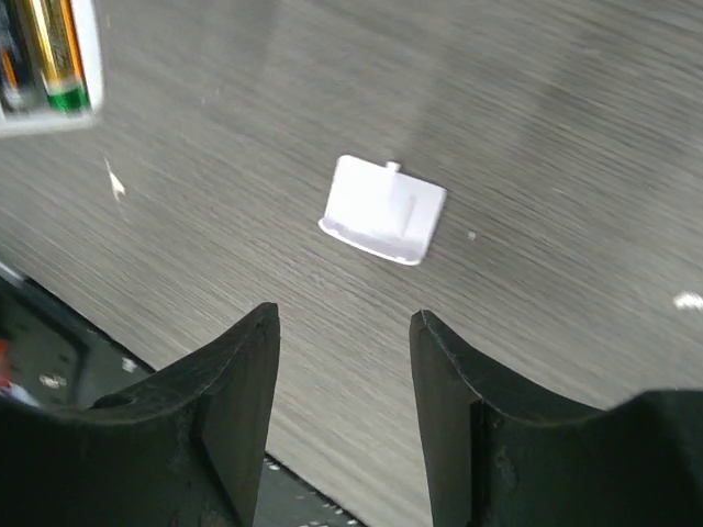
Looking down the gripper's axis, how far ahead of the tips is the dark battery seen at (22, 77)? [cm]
~3.0 centimetres
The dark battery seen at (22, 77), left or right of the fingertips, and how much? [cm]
Left 8.0 centimetres
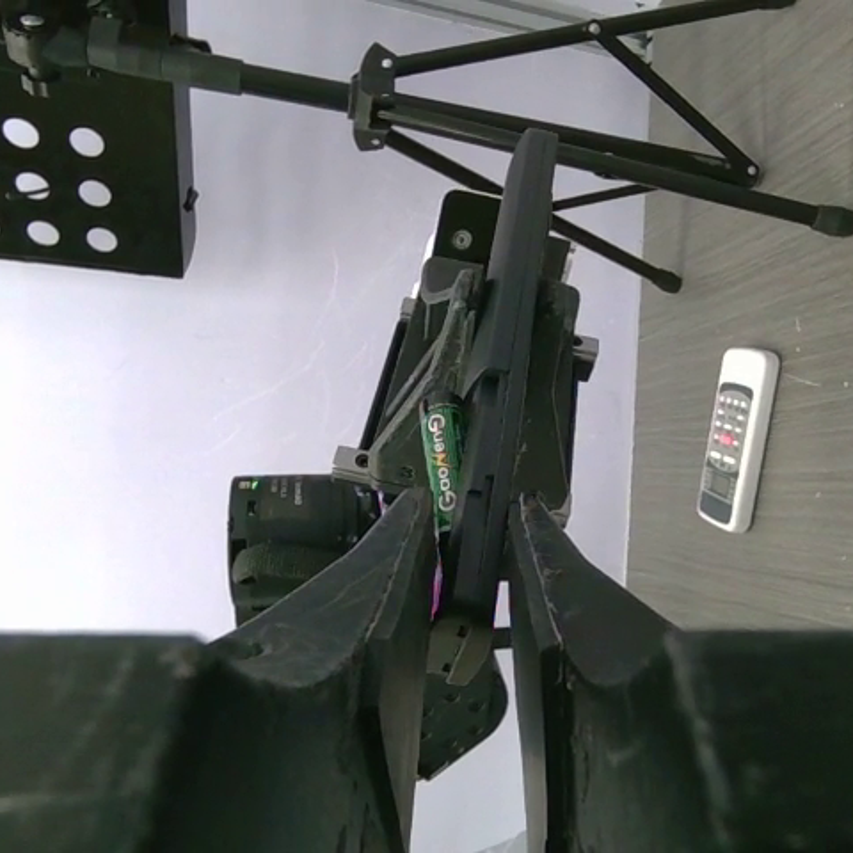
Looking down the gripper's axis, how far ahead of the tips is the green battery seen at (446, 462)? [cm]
~1.4 centimetres
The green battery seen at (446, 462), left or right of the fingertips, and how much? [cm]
Left 0.5 centimetres
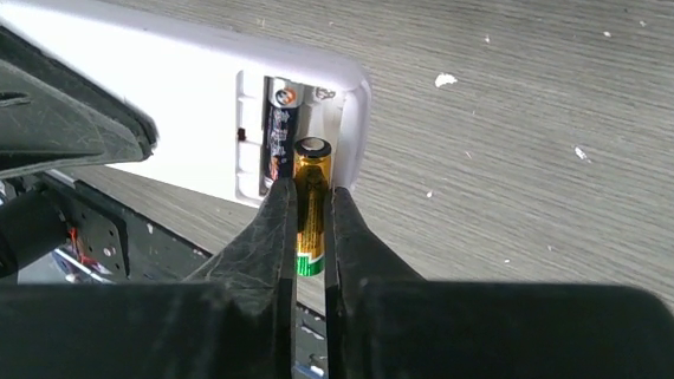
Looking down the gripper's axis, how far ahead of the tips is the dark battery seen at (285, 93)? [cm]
~1.1 centimetres
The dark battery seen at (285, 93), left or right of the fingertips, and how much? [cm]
Left 0.7 centimetres
